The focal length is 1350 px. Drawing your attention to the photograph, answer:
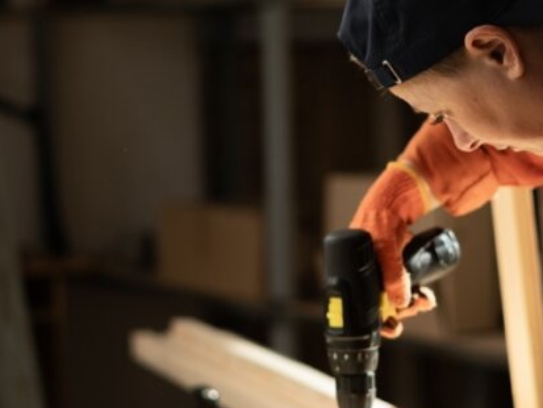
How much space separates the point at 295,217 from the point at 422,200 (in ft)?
7.53

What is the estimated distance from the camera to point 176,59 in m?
5.54

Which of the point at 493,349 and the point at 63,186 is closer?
the point at 493,349

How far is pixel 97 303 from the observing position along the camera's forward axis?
538cm

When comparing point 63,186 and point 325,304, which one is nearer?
point 325,304

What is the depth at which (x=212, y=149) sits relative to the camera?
5.53 m

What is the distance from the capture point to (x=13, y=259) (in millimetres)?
4406

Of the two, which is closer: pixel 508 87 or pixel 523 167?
pixel 508 87

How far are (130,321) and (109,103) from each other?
0.88m

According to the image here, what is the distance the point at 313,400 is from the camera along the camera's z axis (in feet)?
7.88

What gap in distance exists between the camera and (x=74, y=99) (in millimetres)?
5376

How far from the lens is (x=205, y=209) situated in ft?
15.1

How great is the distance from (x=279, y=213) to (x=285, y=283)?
221 mm

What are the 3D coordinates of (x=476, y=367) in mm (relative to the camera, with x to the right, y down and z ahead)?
(563, 449, 3669)

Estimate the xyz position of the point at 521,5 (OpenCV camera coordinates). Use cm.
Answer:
(27, -21, 144)

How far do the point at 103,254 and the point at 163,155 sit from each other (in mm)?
478

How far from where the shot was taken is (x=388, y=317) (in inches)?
82.3

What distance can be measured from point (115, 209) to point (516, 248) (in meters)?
3.52

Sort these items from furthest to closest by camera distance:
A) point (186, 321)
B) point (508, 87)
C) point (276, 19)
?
point (276, 19) → point (186, 321) → point (508, 87)

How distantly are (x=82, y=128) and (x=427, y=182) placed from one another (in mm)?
3469

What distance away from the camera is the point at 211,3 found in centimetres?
459

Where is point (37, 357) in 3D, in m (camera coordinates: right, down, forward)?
(-0.88, 0.58, 5.04)

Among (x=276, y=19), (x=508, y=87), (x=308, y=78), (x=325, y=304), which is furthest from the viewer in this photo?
(x=308, y=78)
